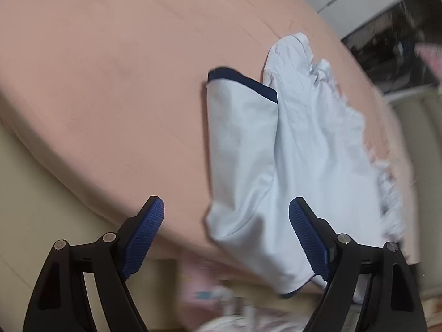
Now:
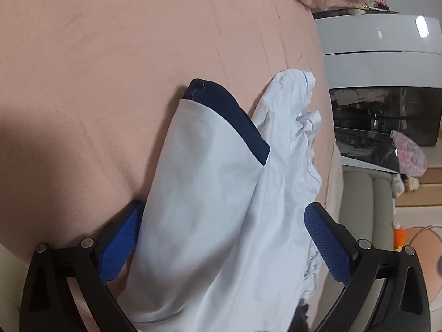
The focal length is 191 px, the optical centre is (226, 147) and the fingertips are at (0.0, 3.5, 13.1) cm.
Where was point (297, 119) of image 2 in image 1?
[310, 74]
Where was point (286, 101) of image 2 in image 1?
[287, 62]
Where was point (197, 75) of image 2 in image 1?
[210, 69]
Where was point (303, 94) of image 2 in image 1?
[302, 52]
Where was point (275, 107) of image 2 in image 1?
[279, 69]
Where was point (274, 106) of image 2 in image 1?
[277, 69]
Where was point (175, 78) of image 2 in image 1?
[198, 78]
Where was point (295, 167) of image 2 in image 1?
[323, 109]
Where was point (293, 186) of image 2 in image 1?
[326, 122]
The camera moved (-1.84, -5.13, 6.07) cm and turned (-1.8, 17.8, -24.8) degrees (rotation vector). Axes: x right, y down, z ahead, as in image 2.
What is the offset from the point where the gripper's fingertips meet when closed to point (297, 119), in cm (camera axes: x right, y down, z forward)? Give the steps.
Same point in image 1: (310, 74)
Lens distortion: too large to triangulate
Depth ~ 30.3 cm
Right of the camera ~ 12.0 cm
Down from the camera ~ -4.6 cm
Offset = (right, down, depth) - fingertips = (12.0, -4.6, 30.3) - (0.0, 3.5, 13.1) = (12.0, -8.1, 17.2) cm
Between the fingers? no
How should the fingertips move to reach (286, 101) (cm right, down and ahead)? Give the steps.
Same point in image 1: (287, 62)
Lens distortion: too large to triangulate
Depth ~ 24.5 cm
Right of the camera ~ 8.2 cm
Down from the camera ~ -6.2 cm
Offset = (right, down, depth) - fingertips = (8.2, -6.2, 24.5) - (0.0, 3.5, 13.1) = (8.2, -9.7, 11.4) cm
Between the fingers? no
